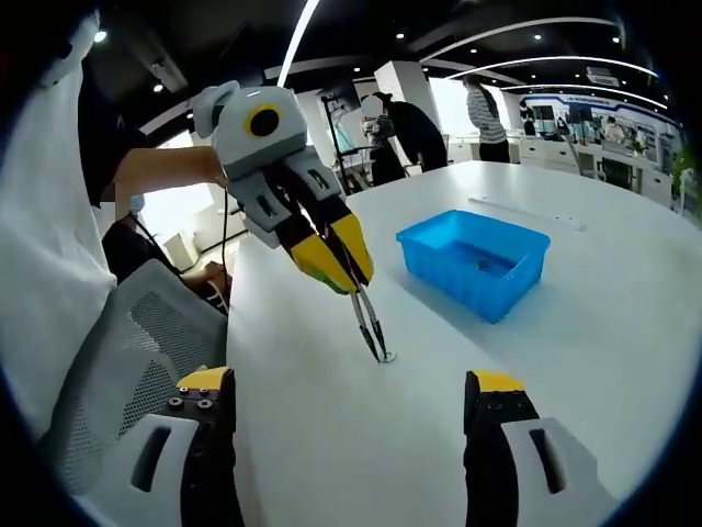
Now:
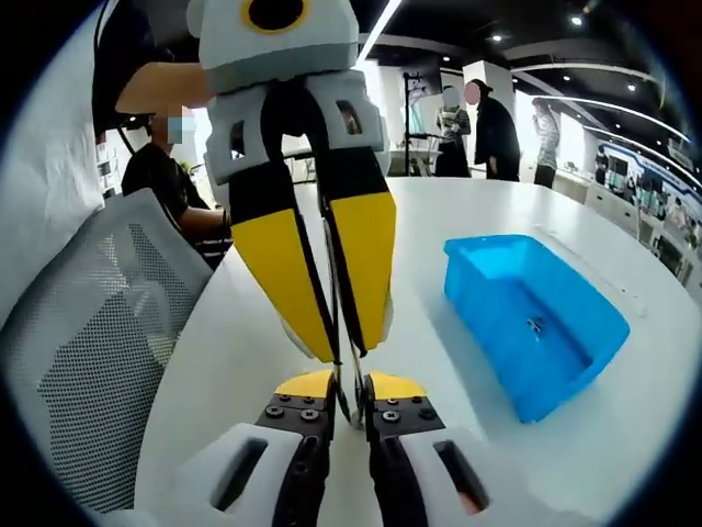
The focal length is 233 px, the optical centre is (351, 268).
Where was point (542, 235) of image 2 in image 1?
[474, 203]
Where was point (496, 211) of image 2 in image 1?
[431, 197]
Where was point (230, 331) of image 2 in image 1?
[265, 347]
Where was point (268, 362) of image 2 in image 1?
[305, 353]
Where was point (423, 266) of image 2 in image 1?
[387, 258]
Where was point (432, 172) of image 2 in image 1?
[371, 181]
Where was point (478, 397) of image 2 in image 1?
[454, 320]
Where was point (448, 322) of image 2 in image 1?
[416, 286]
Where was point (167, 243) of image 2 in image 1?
[181, 301]
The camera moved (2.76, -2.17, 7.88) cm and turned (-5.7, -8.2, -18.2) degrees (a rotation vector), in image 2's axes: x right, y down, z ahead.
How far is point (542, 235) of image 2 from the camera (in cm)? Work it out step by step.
Same point in image 1: (474, 203)
Lens distortion: too large to triangulate
Estimated depth ~ 32.2 cm
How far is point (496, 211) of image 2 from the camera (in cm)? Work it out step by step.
Same point in image 1: (431, 197)
Lens distortion: too large to triangulate
Estimated depth ~ 42.5 cm
